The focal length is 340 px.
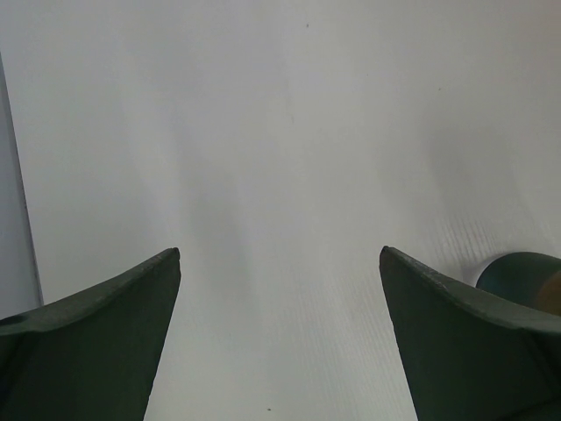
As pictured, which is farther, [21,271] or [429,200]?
[21,271]

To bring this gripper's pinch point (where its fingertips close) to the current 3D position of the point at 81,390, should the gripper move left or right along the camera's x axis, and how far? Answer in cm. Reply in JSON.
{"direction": "left", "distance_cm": 4.3}

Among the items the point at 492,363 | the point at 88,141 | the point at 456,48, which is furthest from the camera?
the point at 88,141

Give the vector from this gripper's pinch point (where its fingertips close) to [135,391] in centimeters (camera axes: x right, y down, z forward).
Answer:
(-4.3, 3.6, -4.6)

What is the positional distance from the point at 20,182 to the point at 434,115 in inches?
17.16

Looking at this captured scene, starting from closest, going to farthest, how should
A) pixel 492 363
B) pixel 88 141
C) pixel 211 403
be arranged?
1. pixel 492 363
2. pixel 211 403
3. pixel 88 141

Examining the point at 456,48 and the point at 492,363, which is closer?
the point at 492,363

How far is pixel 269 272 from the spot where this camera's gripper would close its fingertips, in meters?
0.180

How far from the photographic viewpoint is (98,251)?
0.342 metres

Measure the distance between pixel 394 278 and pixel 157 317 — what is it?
0.288 ft

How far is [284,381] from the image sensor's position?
31.1 cm

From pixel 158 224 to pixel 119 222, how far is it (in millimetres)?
41

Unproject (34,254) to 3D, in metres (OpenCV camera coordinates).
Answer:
(-0.258, 0.043, 0.352)

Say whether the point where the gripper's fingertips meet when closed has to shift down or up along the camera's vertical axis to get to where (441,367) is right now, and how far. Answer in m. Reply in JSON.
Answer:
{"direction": "down", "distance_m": 0.024}

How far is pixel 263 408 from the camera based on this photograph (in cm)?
31.0

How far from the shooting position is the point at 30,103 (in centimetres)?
37.0

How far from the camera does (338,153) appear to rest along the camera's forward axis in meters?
0.333

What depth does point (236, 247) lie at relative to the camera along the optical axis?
1.084ft

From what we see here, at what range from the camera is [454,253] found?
312 millimetres

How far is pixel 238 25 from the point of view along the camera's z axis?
0.359 m

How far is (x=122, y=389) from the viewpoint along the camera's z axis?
0.311 ft

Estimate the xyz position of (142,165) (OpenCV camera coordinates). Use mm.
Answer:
(-145, -49, 350)

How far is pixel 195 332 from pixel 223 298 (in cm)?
4.2

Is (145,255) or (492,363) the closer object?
(492,363)

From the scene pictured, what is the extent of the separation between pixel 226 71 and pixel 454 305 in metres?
0.335

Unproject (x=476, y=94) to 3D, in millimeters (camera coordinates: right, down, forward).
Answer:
(187, -115, 328)

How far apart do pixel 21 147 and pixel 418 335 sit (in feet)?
1.405
